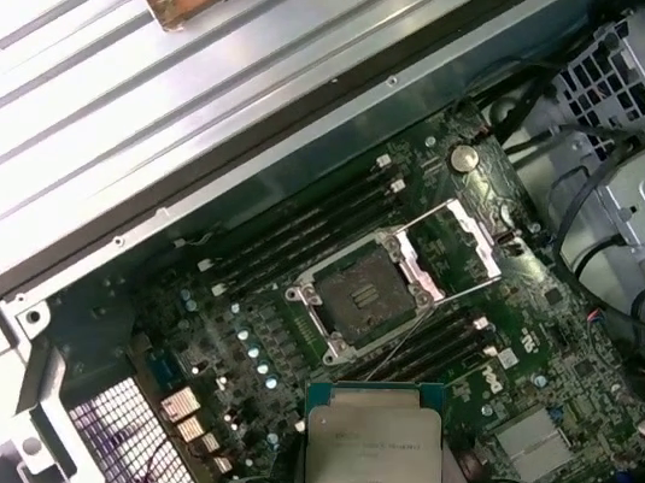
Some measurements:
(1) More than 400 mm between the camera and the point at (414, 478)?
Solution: Nope
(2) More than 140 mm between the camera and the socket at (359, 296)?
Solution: Yep
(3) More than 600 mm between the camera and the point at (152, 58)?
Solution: Nope
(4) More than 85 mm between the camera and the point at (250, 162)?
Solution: Yep
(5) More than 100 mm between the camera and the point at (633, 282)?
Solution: Yep
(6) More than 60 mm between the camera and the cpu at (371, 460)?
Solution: Yep
